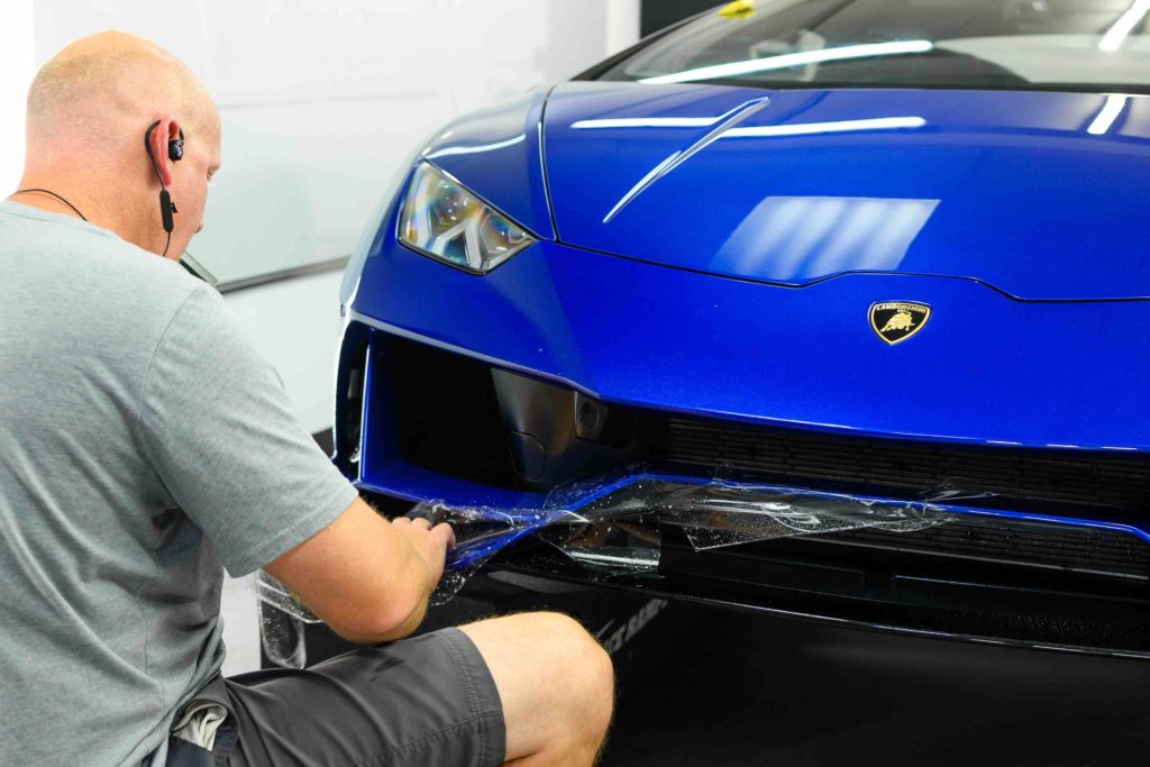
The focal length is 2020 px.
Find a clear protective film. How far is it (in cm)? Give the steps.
Location: (630, 529)
Opposite edges: (256, 592), (987, 494)
Span in pixels = √((987 - 256)² + (592 - 494)²) = 738 px
Physical span ≈ 103.2 cm
Distance from the camera = focal length · physical span / span in pixels = 2020 · 103.2 / 738 = 282.5 cm
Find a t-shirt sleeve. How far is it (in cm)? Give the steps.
Location: (234, 439)
Opposite edges: (174, 316), (286, 549)
Span in pixels = √((286 - 174)² + (549 - 316)²) = 259 px
Physical span ≈ 27.7 cm
Distance from the camera = focal length · physical span / span in pixels = 2020 · 27.7 / 259 = 216.0 cm
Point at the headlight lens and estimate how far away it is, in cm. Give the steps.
Location: (457, 225)
Opposite edges: (405, 197), (514, 254)
Span in pixels = √((514 - 405)² + (254 - 197)²) = 123 px
Physical span ≈ 18.4 cm
Distance from the camera = focal length · physical span / span in pixels = 2020 · 18.4 / 123 = 302.2 cm
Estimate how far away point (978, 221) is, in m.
2.815
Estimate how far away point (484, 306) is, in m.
2.878
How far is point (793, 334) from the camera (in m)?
2.731
